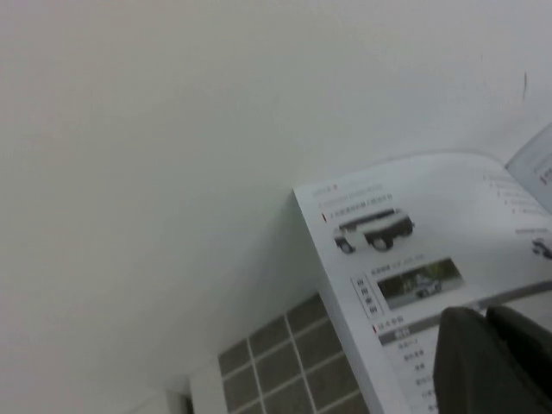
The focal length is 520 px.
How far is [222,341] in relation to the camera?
0.535m

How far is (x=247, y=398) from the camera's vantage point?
0.547m

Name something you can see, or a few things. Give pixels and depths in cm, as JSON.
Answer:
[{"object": "page", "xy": [405, 198], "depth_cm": 45.4}]

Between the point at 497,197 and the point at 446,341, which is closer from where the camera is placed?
the point at 446,341

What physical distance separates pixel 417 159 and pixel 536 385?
0.371 m

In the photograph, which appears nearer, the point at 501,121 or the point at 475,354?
the point at 475,354

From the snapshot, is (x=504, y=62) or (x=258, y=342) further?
(x=258, y=342)

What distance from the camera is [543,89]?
1.367 ft

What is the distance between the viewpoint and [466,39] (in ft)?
1.184

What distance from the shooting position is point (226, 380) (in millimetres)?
575

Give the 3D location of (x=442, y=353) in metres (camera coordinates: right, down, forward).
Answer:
(0.035, 0.029, 0.109)

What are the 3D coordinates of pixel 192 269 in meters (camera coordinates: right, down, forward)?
(-0.067, 0.046, 0.434)

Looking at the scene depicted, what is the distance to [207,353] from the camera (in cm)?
53.9

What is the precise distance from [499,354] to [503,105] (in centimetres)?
37.6

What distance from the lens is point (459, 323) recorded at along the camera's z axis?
101 millimetres

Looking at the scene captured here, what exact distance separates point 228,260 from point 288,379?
0.165m

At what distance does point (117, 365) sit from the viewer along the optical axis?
1.640ft
